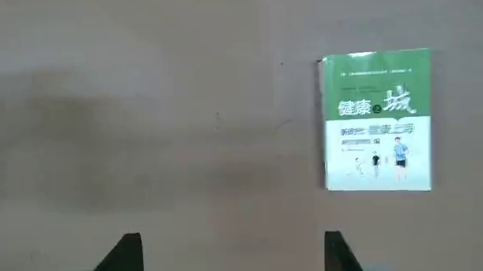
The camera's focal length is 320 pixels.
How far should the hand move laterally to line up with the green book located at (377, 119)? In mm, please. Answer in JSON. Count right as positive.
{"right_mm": 217}

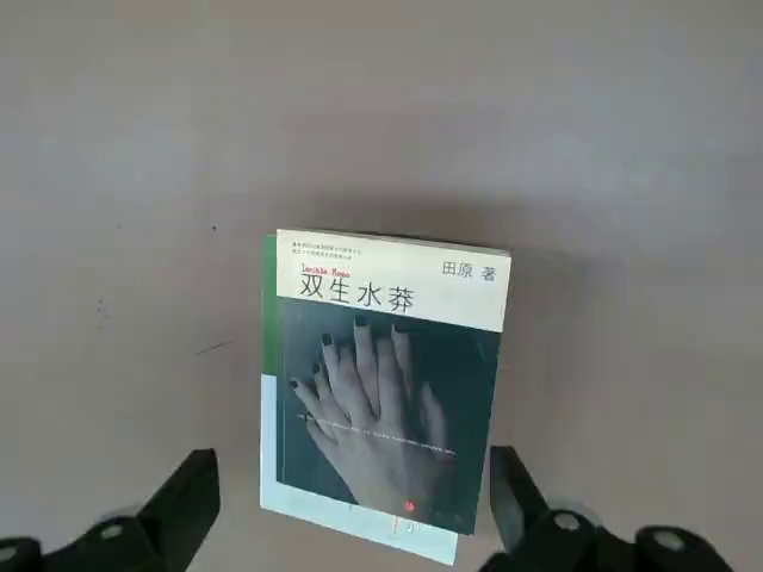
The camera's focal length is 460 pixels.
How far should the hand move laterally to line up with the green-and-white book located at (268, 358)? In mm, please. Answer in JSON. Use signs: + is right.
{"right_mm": -84}

